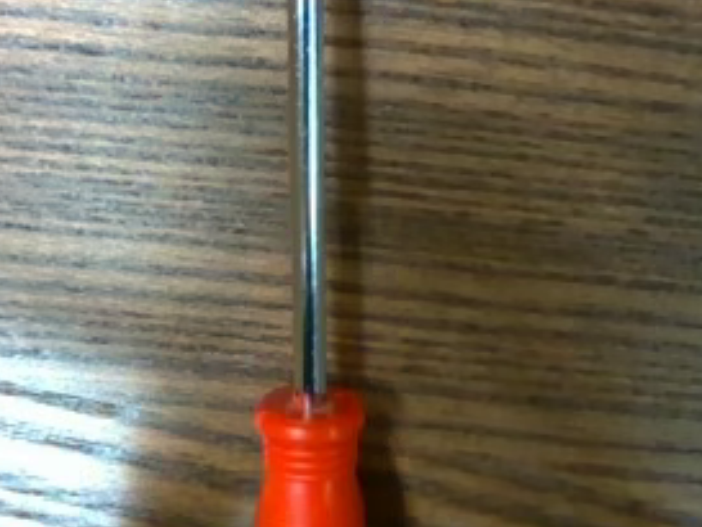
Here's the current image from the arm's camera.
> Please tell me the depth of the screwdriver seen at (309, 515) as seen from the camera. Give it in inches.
3.0
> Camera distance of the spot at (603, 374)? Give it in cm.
8.3
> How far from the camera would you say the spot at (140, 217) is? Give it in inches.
3.3
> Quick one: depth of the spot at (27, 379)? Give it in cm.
8.9
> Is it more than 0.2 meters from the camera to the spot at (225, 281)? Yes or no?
no
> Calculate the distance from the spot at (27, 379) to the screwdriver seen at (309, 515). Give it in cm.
3.5
